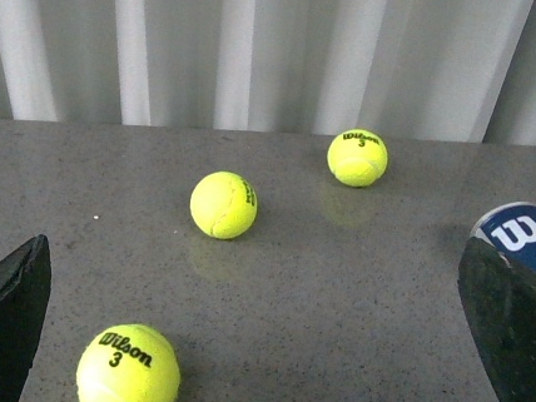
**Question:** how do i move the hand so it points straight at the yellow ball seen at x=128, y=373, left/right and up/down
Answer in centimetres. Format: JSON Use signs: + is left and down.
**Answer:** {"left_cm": 5.7, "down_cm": 20.7}

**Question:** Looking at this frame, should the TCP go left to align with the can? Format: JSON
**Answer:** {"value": false}

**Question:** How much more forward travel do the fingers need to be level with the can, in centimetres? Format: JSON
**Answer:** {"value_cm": 22.5}

